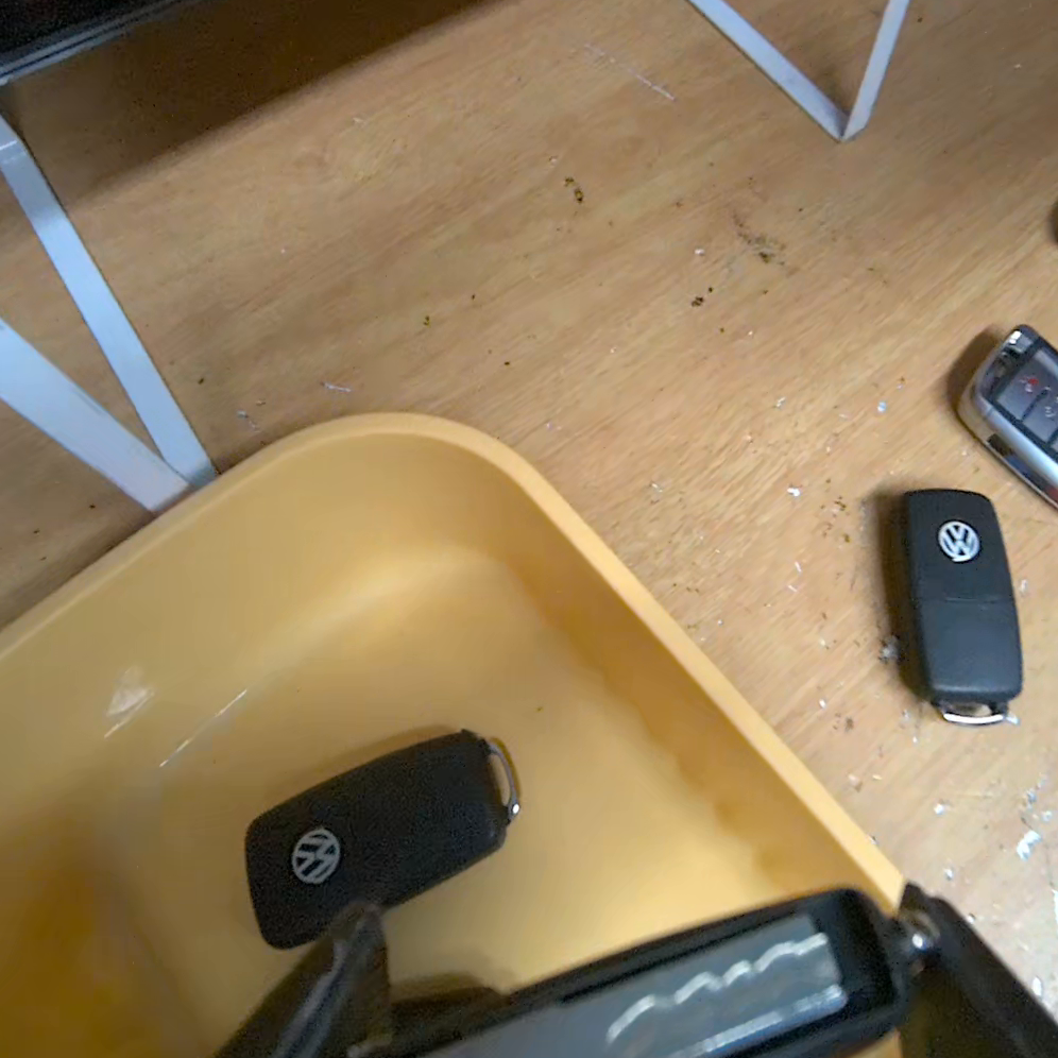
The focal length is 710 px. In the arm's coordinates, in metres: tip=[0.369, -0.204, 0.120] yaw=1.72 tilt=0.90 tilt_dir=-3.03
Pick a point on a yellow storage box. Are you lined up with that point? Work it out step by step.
Yellow storage box: at (356, 429)
Going straight down, the gripper lands at: (629, 932)
Gap right in the picture ≈ -0.064 m
Gap up in the picture ≈ 0.101 m
Picture right, in the arm's axes = (cos(yaw), sin(yaw)) = (cos(1.72), sin(1.72)) = (-0.149, 0.989)
Picture up, in the arm's axes = (-sin(yaw), cos(yaw)) = (-0.989, -0.149)
Move = gap right · picture right + gap up · picture up = -0.064 · (-0.149, 0.989) + 0.101 · (-0.989, -0.149) = (-0.090, -0.078) m
Goal = tip + move = (0.369, -0.204) + (-0.090, -0.078) = (0.279, -0.282) m
Distance to move = √((-0.090)² + (-0.078)²) = 0.119 m
Lined up (within 0.02 m)? 0.119 ≥ 0.02, so no
